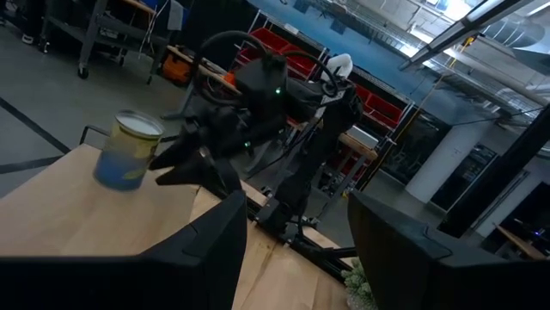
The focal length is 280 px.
Prompt: Tell me the distance between the camera and the blue-grey-topped can.
[A] 70.7 cm [B] 37.9 cm [C] 20.3 cm
Response: [B]

Prompt: What length does the blue-grey-topped can have?
[A] 19.6 cm [B] 6.7 cm [C] 11.5 cm
Response: [C]

